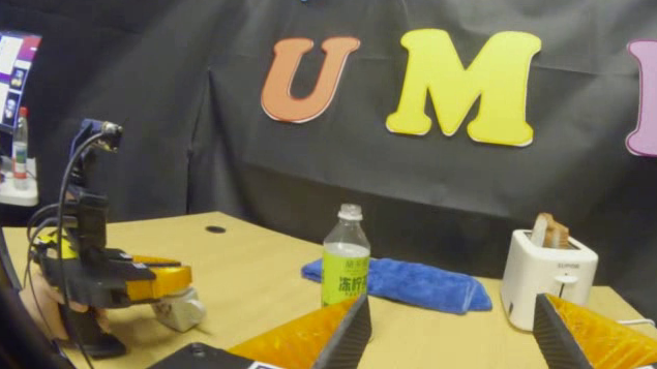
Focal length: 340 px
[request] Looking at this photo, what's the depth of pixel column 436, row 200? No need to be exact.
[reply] 74 cm
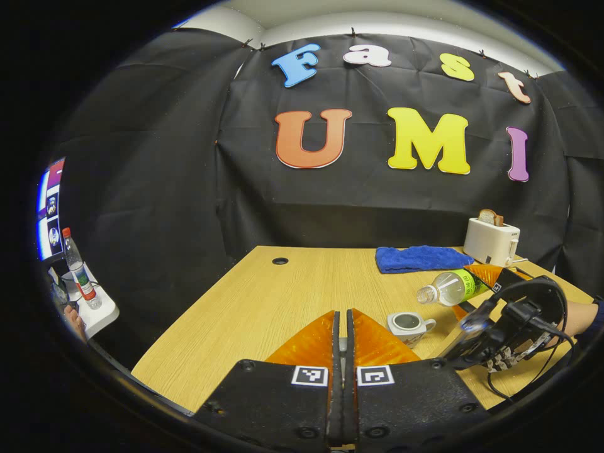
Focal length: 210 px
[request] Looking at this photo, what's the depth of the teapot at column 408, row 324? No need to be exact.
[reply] 23 cm
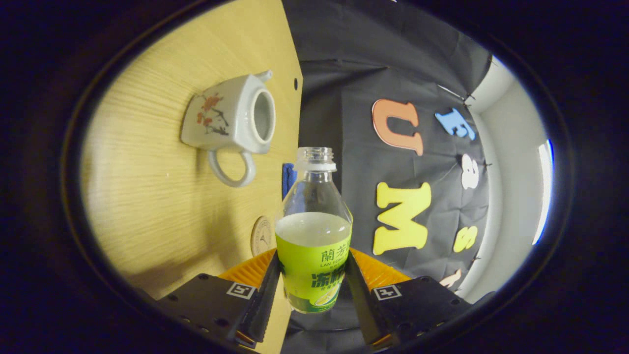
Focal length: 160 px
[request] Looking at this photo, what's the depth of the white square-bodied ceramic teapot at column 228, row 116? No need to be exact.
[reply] 9 cm
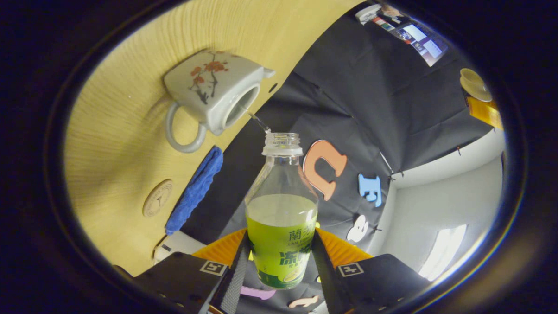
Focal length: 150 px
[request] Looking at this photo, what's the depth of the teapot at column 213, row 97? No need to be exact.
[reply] 9 cm
